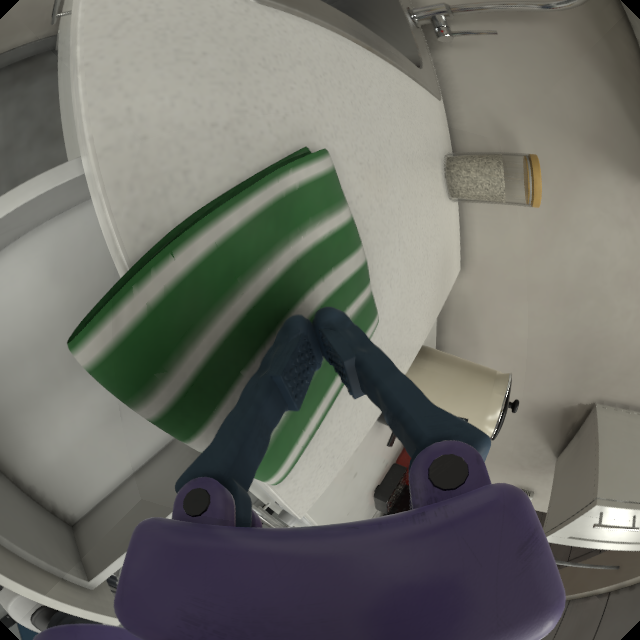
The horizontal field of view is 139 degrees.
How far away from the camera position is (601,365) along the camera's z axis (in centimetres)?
41.1

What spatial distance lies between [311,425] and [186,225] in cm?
14.3

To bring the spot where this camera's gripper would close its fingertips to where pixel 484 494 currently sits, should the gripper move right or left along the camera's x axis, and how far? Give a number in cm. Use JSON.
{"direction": "right", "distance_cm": 2.9}

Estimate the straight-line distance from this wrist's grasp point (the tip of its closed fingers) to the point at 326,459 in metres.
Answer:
0.147

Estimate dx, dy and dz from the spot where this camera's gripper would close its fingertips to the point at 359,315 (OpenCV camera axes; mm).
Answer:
(31, -10, 62)

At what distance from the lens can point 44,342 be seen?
0.429 ft

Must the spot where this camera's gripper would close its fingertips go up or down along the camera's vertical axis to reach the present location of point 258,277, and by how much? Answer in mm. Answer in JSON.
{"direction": "up", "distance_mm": 27}

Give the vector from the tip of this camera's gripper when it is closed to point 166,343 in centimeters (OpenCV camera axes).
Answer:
(-5.7, 0.2, -4.7)

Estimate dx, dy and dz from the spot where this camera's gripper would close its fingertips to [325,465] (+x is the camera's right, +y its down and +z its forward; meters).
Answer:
(0.006, 0.128, 0.085)

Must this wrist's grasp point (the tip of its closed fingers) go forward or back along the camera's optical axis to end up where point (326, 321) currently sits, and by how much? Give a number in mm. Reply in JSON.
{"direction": "back", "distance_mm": 19}

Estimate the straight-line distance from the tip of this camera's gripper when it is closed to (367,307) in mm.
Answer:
80

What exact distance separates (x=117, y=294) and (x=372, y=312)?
0.178 m

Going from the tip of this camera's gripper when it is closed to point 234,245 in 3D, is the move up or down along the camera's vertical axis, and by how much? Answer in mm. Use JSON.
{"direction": "up", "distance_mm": 39}

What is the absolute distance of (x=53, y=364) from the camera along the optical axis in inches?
5.44

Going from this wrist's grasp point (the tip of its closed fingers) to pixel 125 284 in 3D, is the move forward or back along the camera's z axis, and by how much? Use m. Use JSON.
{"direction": "back", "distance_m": 0.063}

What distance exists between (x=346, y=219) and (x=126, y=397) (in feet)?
0.487

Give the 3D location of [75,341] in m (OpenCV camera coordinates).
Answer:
(-0.081, 0.007, 0.061)

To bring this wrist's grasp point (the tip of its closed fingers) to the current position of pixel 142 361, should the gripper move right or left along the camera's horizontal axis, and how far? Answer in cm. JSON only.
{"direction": "left", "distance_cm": 6.3}

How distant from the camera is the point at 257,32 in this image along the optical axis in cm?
8.5

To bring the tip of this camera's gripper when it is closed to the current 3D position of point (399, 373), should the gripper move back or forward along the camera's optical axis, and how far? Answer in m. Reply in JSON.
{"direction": "back", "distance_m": 0.053}
